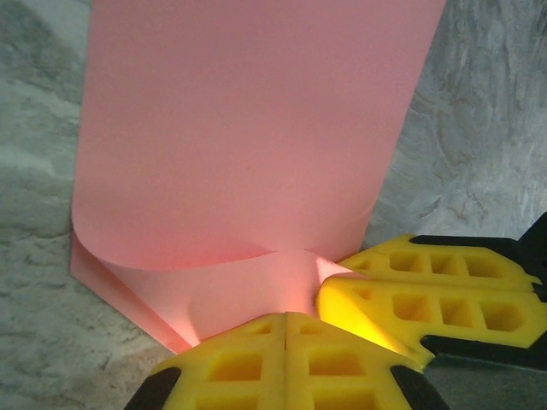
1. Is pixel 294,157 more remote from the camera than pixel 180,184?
Yes.
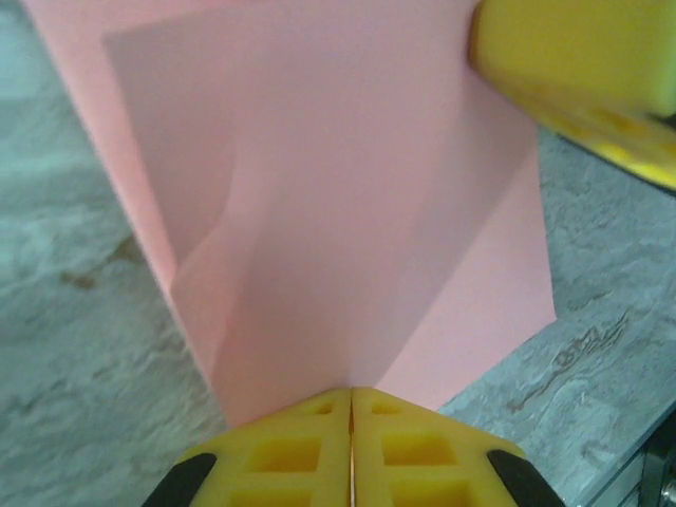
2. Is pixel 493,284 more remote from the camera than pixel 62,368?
Yes.
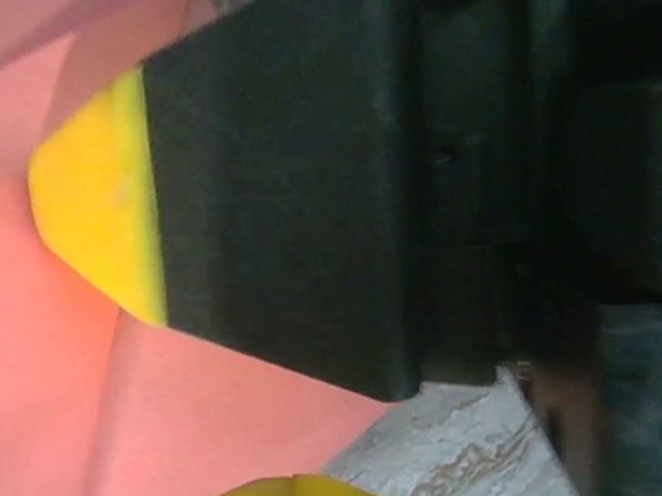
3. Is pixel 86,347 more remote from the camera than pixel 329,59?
Yes.
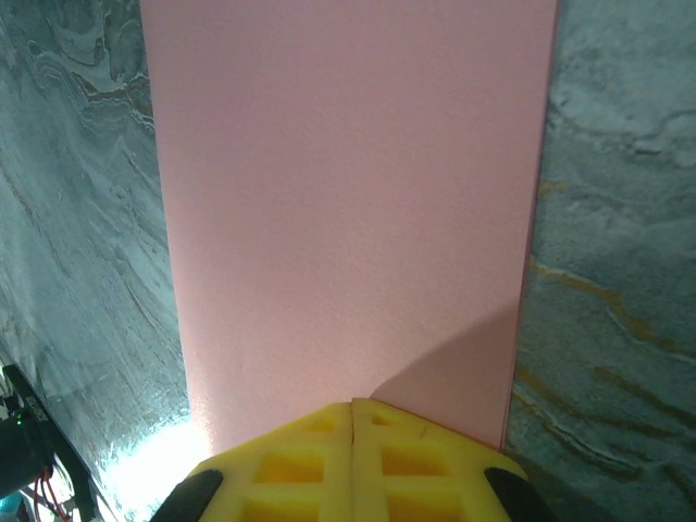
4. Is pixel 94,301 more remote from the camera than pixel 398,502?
Yes.
